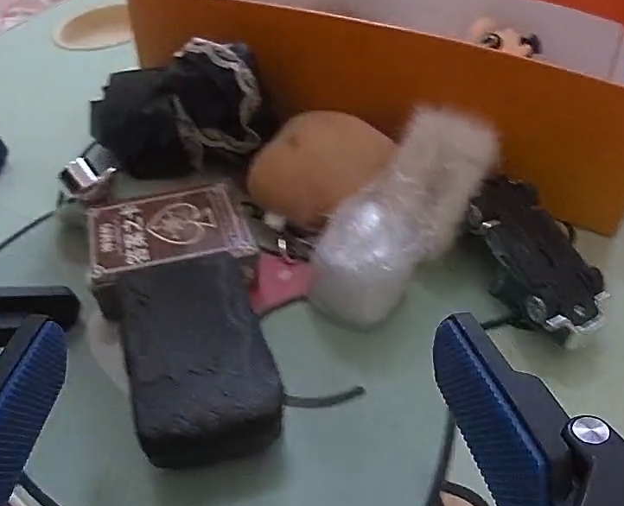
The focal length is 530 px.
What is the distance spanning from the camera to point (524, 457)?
0.072 meters

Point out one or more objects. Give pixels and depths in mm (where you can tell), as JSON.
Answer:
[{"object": "clear plastic wad", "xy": [366, 270]}, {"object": "black pouch", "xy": [201, 357], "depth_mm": 133}, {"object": "brown card box", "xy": [171, 237], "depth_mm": 171}, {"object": "orange box", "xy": [386, 90], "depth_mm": 196}]

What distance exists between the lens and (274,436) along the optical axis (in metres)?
0.135

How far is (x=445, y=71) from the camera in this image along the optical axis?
0.180 metres

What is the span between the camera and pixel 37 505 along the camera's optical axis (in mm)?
125

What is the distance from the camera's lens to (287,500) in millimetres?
135

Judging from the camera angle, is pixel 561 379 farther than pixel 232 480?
Yes

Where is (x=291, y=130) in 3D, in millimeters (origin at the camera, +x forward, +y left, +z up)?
(196, 7, 46)

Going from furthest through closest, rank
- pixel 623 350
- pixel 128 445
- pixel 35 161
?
pixel 35 161, pixel 623 350, pixel 128 445

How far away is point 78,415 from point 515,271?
14.3 centimetres

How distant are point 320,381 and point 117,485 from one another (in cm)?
6.8

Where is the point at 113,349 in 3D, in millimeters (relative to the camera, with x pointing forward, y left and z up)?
(164, 64, -33)

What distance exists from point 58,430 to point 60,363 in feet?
0.192

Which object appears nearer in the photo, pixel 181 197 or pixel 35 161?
pixel 181 197

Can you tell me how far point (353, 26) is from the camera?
0.599 ft

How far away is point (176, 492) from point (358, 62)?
160 millimetres

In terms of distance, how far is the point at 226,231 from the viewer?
0.573 feet

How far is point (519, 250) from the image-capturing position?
0.167m
